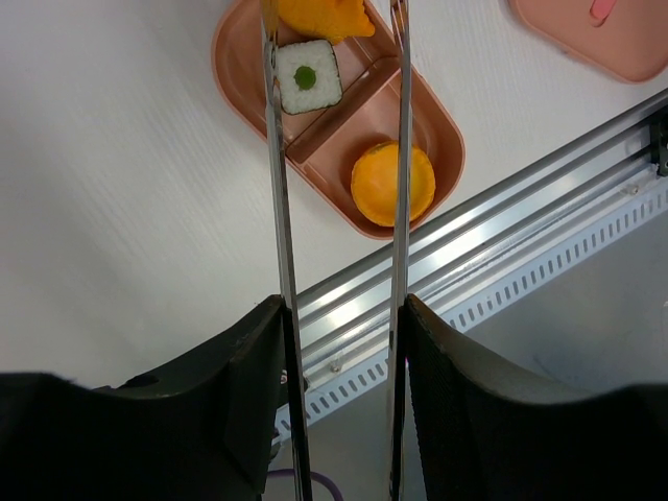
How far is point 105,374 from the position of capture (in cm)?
33.2

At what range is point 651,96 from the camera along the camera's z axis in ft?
1.245

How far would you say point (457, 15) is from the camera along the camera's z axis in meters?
0.296

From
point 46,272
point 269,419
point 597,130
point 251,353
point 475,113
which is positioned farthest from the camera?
point 597,130

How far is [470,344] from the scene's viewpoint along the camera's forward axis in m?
0.098

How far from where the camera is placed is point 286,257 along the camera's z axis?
32.8cm

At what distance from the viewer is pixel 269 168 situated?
0.301m

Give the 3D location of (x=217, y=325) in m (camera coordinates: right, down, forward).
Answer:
(-0.103, 0.062, 0.344)

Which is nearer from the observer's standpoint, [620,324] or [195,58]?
[195,58]

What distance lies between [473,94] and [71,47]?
11.03 inches

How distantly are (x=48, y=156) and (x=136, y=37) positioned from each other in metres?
0.094

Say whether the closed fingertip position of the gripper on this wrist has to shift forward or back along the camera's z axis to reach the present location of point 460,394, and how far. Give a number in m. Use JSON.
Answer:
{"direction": "back", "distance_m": 0.076}

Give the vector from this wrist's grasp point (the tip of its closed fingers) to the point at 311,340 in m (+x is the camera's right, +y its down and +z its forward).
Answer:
(-0.027, 0.064, 0.228)

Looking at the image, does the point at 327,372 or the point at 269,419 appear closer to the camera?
the point at 269,419

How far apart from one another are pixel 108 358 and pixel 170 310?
65mm

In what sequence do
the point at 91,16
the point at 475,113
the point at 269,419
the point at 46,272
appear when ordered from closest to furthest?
the point at 269,419 < the point at 91,16 < the point at 46,272 < the point at 475,113

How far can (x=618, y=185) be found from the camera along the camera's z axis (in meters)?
0.409

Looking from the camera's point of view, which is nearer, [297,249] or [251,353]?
[251,353]

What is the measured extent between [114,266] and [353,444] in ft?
1.035

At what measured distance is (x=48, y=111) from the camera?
248 mm

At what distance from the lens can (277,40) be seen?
0.260 meters

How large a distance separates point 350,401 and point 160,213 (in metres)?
0.263

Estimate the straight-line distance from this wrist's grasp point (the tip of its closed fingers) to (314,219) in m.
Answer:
0.187

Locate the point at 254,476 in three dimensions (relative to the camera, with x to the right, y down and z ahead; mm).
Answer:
(-21, 55, 99)

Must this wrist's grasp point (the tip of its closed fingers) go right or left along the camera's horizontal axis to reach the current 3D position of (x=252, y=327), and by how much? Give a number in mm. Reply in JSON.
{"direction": "left", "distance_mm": 24}

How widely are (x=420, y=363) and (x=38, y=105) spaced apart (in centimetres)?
27.2

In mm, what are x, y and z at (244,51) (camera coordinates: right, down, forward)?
(-61, -129, 261)
